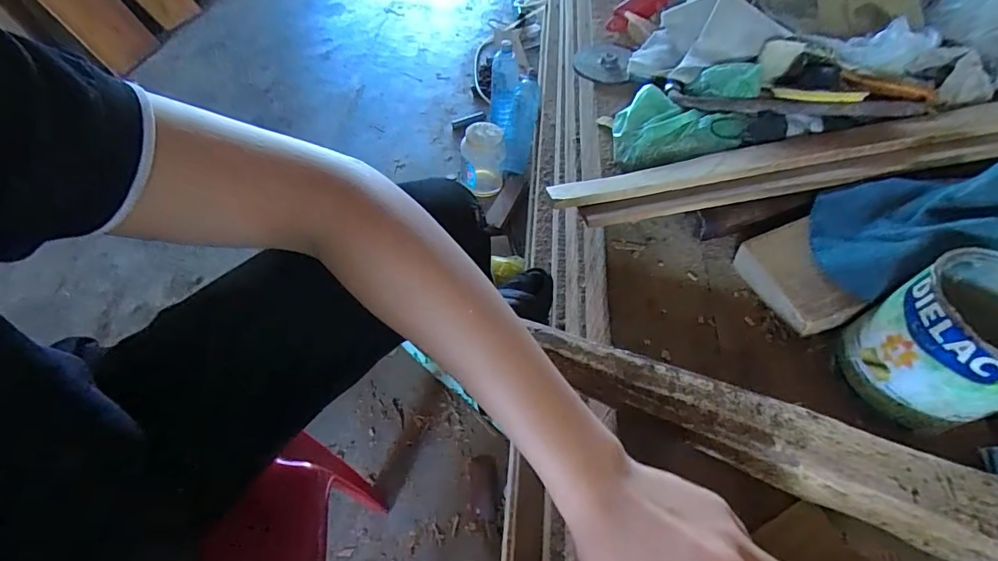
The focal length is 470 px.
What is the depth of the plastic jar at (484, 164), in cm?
132.9
